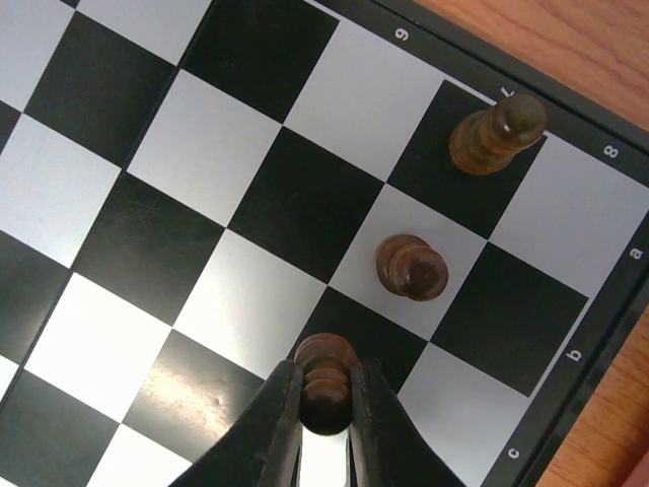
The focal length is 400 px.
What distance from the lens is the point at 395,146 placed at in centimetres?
10.6

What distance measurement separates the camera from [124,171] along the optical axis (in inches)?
4.25

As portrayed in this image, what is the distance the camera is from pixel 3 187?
0.358ft

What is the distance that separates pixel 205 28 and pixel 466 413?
12.6 centimetres

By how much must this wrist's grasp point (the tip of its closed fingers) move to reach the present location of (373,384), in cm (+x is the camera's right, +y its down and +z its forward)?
(0.8, -0.7, -1.9)

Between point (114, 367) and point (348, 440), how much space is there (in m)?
0.07

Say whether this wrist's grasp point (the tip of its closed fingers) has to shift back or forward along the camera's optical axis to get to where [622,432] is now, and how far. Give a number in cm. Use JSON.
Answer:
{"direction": "forward", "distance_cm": 2.9}

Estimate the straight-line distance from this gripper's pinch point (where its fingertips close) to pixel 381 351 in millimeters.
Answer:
20

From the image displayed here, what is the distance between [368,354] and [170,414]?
5.8 cm

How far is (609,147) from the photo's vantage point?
0.341 feet

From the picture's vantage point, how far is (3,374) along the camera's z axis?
112 mm

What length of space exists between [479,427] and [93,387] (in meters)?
0.11

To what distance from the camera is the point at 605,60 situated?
0.12 metres

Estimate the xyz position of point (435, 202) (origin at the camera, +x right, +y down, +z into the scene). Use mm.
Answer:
(29, -11, 106)

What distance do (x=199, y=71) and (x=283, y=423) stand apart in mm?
91

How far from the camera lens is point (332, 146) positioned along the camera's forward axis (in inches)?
4.18

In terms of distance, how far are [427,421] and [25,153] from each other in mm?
133

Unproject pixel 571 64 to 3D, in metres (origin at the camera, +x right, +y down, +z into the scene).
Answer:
(0.075, -0.054, 0.119)

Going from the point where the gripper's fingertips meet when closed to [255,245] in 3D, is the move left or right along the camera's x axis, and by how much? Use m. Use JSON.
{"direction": "left", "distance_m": 0.020}

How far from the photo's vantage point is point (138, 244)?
10.9 cm

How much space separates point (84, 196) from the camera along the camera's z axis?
0.11m

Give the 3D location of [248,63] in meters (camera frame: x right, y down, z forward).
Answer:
(-0.020, -0.048, 0.106)
